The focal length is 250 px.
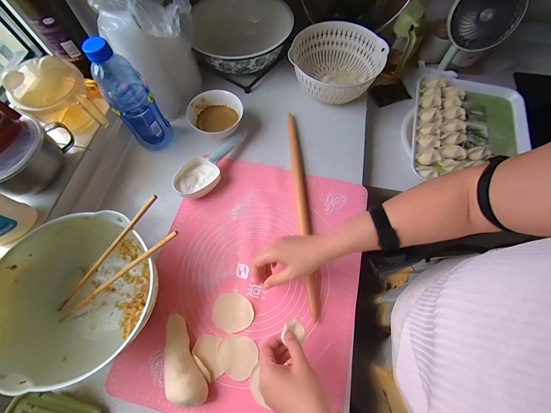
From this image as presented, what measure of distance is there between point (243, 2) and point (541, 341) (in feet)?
2.834

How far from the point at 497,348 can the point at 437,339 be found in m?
0.052

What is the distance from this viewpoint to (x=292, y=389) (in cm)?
32.1

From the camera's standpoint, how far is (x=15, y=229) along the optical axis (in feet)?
1.442

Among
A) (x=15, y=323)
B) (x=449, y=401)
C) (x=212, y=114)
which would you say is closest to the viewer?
(x=449, y=401)

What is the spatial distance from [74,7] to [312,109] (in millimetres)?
539

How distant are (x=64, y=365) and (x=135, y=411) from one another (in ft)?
0.449

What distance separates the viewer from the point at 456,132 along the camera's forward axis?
0.605m

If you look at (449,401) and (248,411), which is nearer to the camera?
(449,401)

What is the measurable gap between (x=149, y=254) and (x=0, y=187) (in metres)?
0.289

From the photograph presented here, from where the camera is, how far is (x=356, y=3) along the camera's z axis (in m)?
0.835

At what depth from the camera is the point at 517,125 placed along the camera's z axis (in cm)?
66.9

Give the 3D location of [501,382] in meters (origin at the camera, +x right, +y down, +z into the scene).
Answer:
(0.150, 0.117, 0.168)

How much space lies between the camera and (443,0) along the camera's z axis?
714 millimetres

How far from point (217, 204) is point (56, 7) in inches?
18.37

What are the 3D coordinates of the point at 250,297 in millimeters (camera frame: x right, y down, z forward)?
(-47, 173, 484)

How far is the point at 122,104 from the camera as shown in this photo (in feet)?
1.626

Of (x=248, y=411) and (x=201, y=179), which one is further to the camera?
(x=201, y=179)

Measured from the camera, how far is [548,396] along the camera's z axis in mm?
149

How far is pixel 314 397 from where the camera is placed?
31.4cm

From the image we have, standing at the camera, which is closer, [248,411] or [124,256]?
[248,411]

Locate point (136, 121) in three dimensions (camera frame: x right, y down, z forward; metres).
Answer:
(-0.293, -0.179, 0.537)

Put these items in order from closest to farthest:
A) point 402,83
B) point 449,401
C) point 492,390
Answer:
point 492,390 → point 449,401 → point 402,83
